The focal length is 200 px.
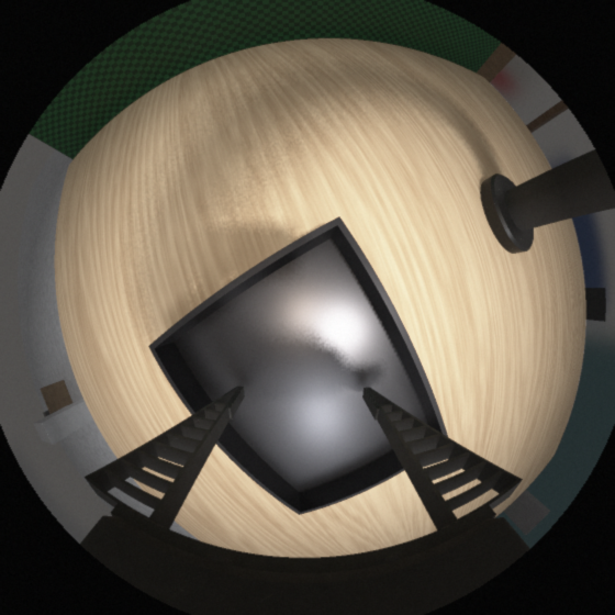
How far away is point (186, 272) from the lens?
0.429 feet

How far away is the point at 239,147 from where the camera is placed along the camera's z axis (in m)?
0.127

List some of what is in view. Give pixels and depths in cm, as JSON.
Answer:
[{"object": "tray", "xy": [302, 369], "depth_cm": 13.3}]

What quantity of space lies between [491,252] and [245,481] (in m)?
0.325

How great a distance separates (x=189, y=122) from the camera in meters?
0.123

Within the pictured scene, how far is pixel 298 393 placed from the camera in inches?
5.25

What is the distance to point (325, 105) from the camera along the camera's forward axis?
0.415 feet

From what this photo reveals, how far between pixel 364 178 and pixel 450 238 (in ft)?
0.285

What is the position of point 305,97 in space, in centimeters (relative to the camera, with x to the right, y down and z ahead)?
(-0.2, -20.8, 12.5)

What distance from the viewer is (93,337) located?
0.130 metres

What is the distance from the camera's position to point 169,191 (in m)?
0.127

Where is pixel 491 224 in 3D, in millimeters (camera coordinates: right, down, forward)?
(182, -82, 132)

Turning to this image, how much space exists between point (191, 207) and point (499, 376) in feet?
1.098

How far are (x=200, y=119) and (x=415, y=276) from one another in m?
0.253

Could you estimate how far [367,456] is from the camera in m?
0.138
